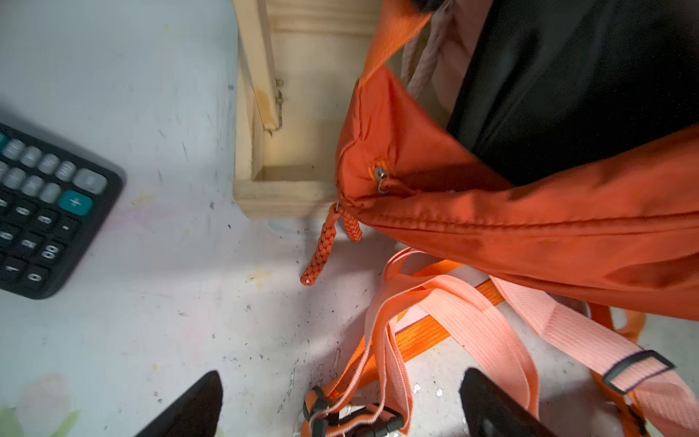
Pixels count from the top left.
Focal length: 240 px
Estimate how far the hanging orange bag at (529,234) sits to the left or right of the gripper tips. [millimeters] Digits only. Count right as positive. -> 90
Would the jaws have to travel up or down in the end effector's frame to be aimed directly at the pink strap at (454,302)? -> down
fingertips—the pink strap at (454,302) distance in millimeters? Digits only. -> 172
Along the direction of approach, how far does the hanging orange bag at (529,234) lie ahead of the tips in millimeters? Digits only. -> 42
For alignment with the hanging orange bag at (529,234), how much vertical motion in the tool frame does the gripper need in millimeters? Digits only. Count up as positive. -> 35
